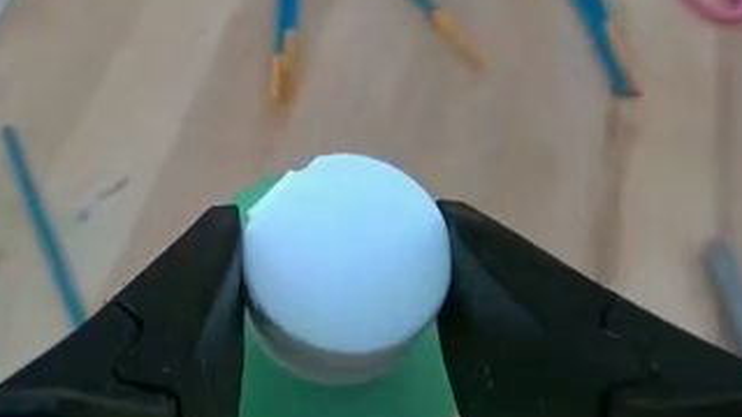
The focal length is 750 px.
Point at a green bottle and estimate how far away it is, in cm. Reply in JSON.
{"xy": [344, 399], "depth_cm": 10.6}
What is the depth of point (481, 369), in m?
0.08
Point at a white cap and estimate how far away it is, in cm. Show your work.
Location: (344, 253)
Edge pixels: (265, 343), (421, 187)
Size in pixels = √((421 − 265)² + (343 − 187)²) = 221 px
Physical size ≈ 2.8 cm
Depth = focal length × physical size ÷ size in pixels = 750 × 2.8 ÷ 221 = 9.5 cm
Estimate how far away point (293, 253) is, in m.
0.09
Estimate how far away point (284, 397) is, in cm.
10.7
